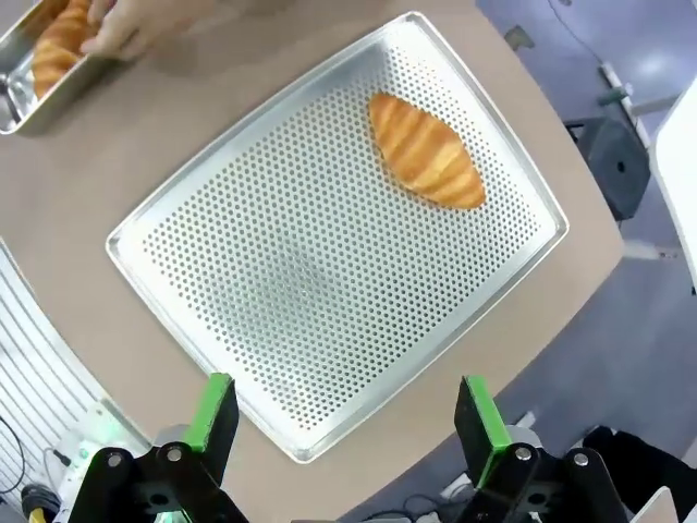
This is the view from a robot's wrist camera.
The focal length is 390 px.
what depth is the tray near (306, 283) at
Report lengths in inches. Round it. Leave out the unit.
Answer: 15
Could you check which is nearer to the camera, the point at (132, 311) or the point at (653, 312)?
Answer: point at (132, 311)
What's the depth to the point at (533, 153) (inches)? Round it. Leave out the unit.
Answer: 16
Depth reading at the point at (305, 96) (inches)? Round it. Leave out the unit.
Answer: 14
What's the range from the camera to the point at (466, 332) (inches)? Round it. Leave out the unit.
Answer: 16
